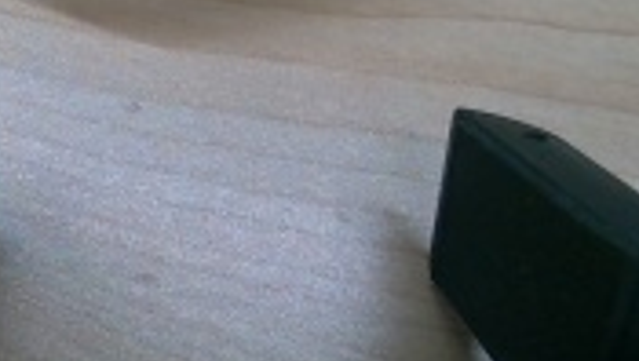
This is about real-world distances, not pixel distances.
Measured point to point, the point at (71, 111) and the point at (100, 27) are 16 millimetres apart.
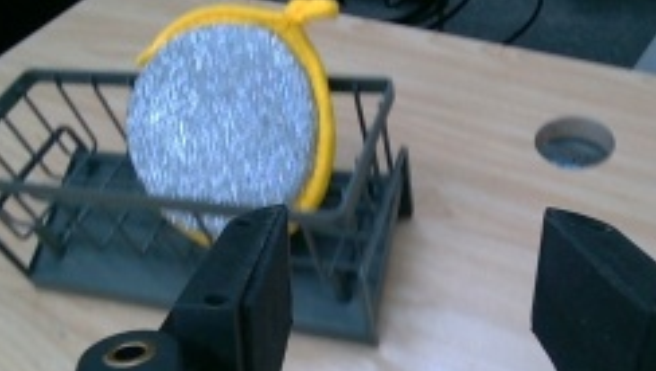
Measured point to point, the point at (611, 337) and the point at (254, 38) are 238 millimetres apart.
